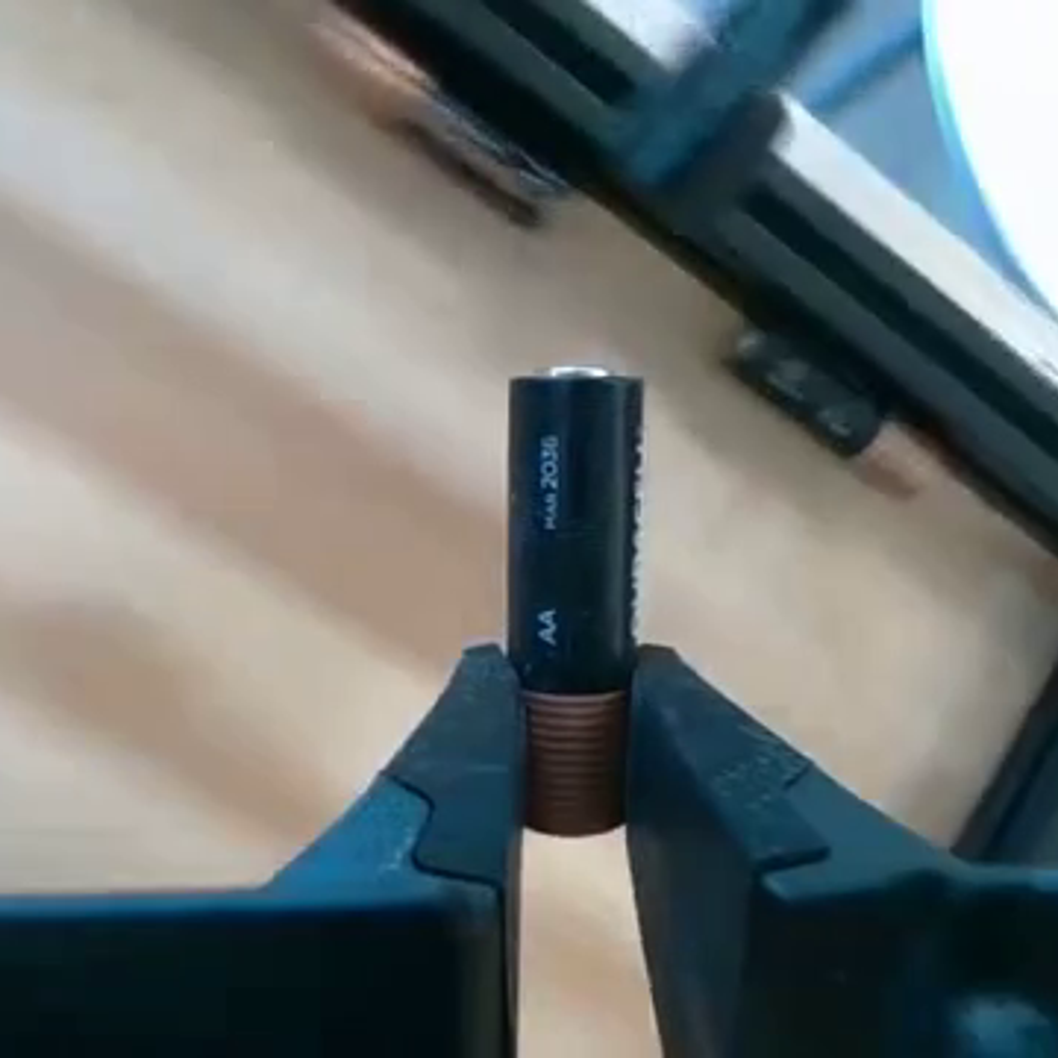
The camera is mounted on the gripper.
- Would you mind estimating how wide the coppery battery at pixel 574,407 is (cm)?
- 1.3cm wide.
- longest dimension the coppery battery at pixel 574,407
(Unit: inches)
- around 1.8in
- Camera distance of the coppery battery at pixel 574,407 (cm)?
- Maybe 9.3cm.
